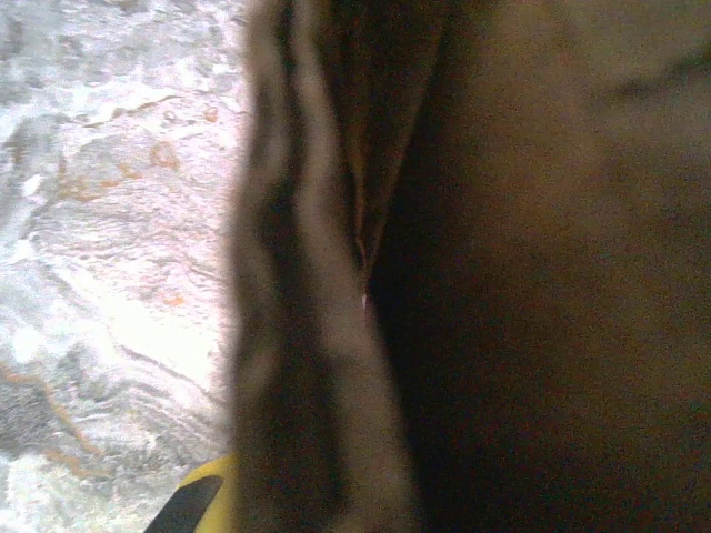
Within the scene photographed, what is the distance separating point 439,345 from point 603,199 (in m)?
0.11

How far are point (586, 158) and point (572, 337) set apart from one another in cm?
9.0

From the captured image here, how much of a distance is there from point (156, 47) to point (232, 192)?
89 millimetres

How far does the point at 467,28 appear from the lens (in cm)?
22.6

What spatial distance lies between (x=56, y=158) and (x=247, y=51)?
114mm

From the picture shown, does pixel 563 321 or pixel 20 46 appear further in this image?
pixel 20 46

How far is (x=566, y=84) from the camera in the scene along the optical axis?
0.724 feet

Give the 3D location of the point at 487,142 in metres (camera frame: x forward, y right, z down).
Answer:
(0.216, 0.063, -0.062)

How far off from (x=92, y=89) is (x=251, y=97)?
7.9 centimetres

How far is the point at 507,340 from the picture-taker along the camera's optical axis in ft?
0.62

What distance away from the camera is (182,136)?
228 millimetres

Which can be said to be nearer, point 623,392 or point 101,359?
point 623,392

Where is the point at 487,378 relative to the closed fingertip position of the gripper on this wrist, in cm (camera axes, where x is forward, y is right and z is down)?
(9.1, 5.2, 1.2)

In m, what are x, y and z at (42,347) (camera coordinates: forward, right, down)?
(0.199, -0.147, 0.037)

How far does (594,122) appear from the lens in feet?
0.71

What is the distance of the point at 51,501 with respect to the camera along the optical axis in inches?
7.60

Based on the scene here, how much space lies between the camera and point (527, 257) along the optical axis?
20.1cm

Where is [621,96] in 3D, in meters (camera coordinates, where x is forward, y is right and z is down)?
(0.218, 0.132, -0.087)

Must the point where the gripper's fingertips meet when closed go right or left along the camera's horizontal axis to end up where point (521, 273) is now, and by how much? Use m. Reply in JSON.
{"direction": "right", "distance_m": 0.072}

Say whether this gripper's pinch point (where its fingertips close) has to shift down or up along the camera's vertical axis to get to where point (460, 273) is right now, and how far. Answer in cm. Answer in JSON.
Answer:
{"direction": "up", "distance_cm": 3.2}

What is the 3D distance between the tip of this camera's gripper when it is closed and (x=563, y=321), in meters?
0.13

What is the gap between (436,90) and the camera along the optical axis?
222 millimetres

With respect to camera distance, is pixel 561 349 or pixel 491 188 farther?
pixel 491 188

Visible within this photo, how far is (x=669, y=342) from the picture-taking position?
183mm

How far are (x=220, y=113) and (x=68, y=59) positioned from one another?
77mm
